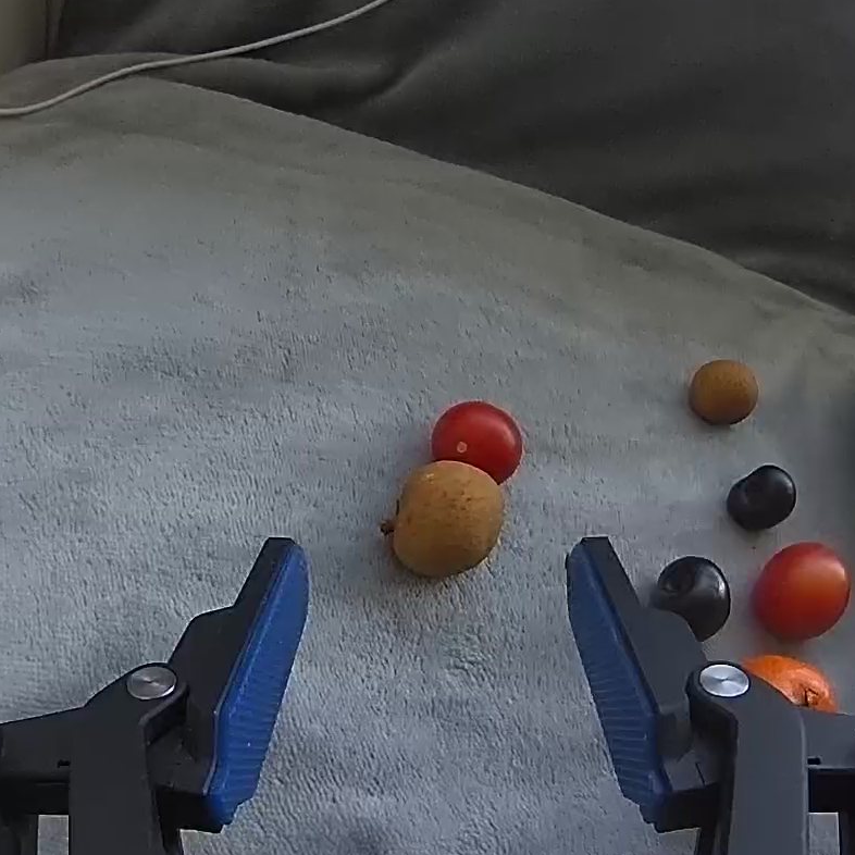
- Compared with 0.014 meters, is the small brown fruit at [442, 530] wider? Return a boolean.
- true
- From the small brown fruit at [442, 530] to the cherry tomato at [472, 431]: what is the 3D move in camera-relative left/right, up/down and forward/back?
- right 0.008 meters; up 0.022 meters; forward 0.023 meters
